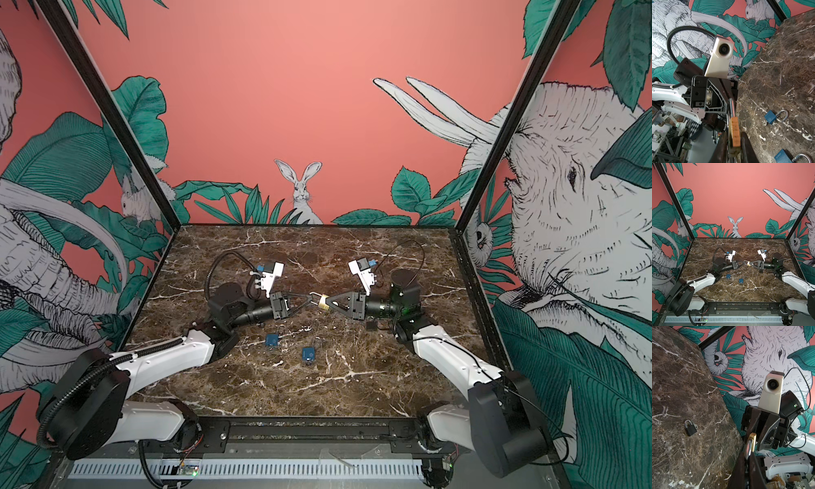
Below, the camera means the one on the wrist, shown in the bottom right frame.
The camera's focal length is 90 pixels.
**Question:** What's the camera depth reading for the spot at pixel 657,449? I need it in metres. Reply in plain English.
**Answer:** The depth of the spot at pixel 657,449 is 0.252 meters.

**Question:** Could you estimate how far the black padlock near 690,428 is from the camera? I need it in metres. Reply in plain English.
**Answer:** The depth at the black padlock near 690,428 is 0.336 meters.

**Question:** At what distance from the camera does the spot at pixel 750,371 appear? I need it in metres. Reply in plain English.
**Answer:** The camera sees the spot at pixel 750,371 at a depth of 0.653 meters.

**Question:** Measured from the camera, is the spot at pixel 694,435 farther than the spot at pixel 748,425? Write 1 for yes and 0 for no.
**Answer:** 1

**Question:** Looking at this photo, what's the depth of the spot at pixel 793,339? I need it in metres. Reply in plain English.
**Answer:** The spot at pixel 793,339 is at a depth of 0.526 meters.

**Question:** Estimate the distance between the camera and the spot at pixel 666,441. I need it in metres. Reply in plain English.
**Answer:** Relative to the camera, the spot at pixel 666,441 sits at a depth of 0.274 meters.

